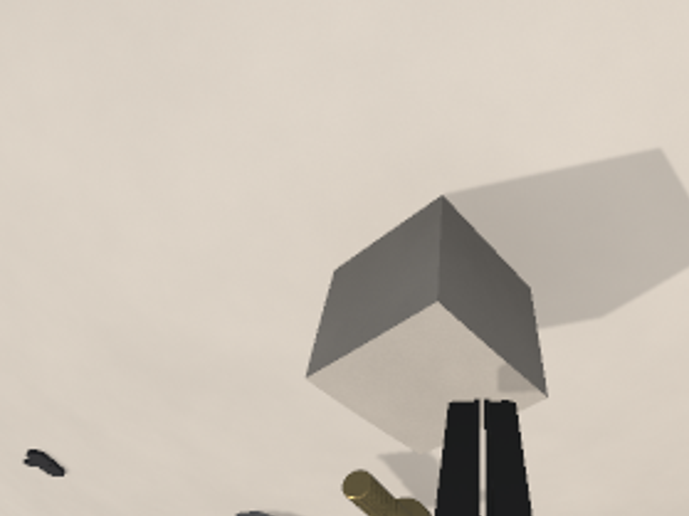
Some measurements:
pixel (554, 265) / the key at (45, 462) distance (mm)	356
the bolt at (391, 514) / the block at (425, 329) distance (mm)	156
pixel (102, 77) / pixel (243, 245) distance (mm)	69
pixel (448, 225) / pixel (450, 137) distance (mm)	24
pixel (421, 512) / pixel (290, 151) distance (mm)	193
